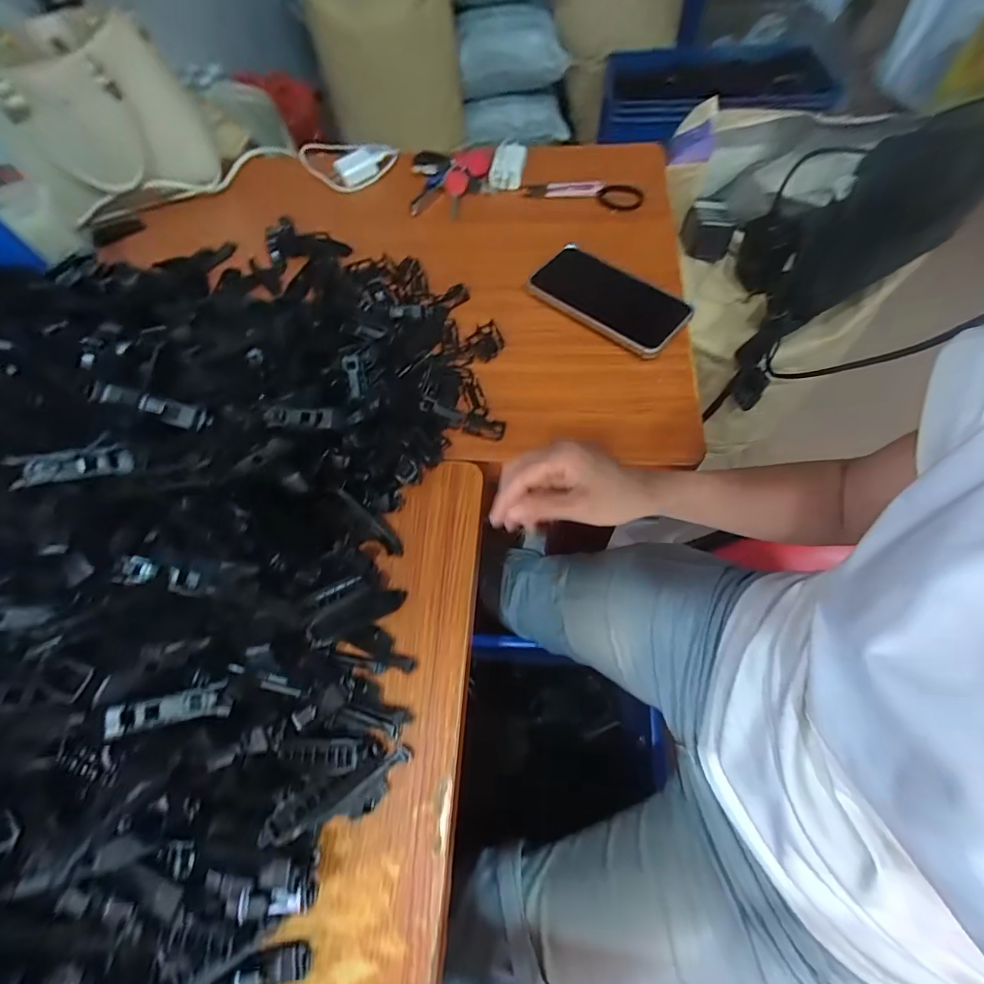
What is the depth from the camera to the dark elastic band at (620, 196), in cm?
55.3
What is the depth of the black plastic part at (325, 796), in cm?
30.0
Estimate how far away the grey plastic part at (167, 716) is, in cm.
26.8
